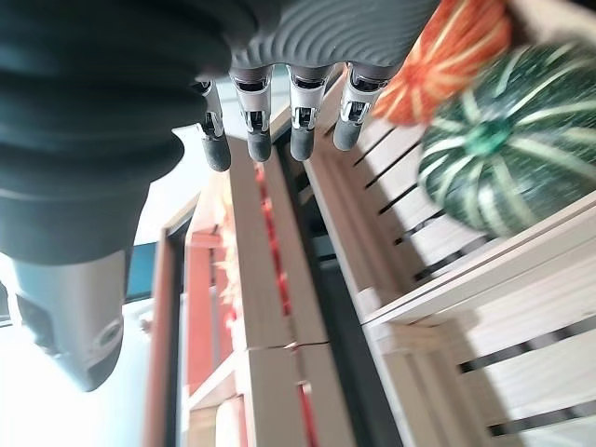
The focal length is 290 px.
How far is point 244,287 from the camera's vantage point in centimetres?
43.0

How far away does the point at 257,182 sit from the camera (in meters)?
0.588

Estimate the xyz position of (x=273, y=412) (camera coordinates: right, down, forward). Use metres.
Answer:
(-0.012, 0.203, 0.343)

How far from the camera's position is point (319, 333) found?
1.430 ft

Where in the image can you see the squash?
(497,155)

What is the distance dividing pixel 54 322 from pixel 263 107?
0.118 m

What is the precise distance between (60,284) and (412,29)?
0.323 ft

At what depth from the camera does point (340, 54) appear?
7.7 cm

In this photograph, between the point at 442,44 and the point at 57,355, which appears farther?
the point at 442,44

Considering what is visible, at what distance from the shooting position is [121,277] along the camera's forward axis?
67 mm

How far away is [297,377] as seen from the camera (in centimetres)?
38.1

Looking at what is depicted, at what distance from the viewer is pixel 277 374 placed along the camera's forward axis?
37.3 centimetres

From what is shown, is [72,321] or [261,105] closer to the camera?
[72,321]

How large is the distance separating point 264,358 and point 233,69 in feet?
1.157

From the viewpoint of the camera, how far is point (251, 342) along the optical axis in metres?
0.384

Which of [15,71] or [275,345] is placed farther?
[275,345]

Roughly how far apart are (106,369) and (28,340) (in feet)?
0.068

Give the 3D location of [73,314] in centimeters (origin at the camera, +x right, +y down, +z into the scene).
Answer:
(-4.4, 1.6, 6.1)
